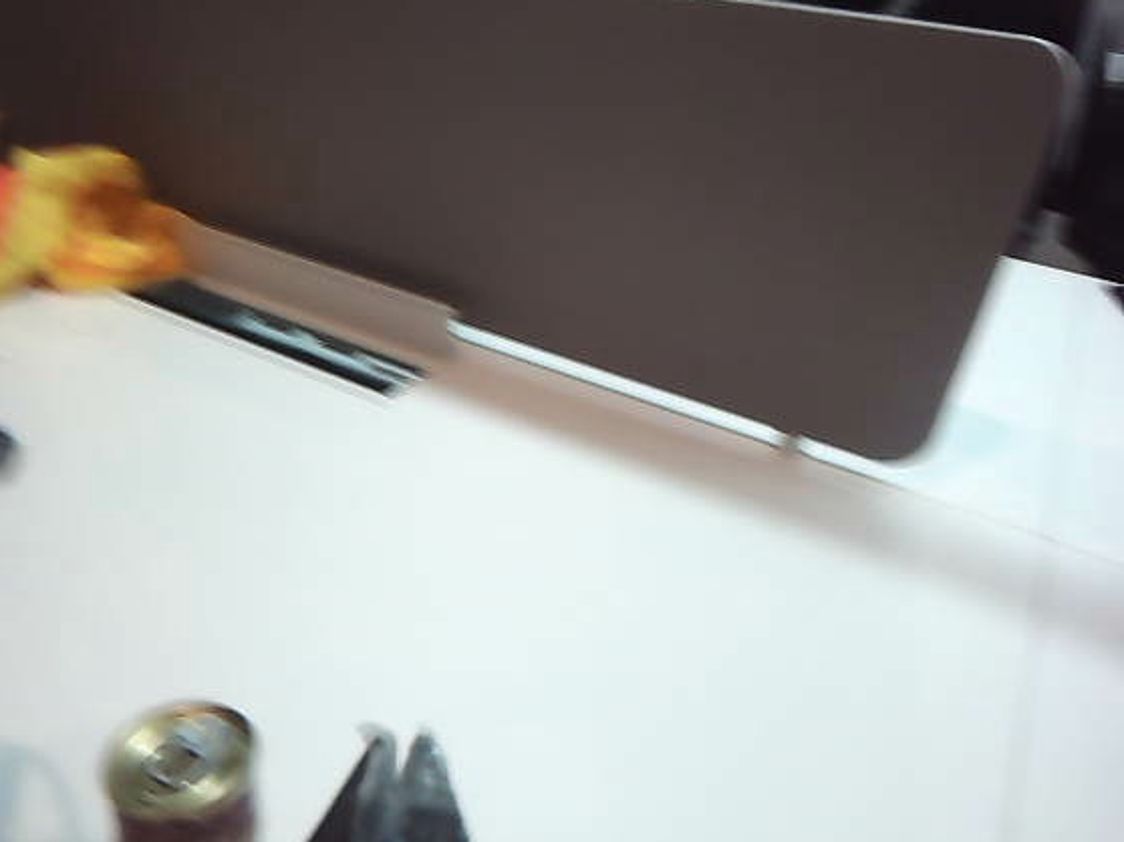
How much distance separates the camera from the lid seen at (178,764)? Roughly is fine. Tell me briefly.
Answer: Its depth is about 34 centimeters.
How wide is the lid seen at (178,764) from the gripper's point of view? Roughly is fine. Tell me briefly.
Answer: Just about 5 centimeters.
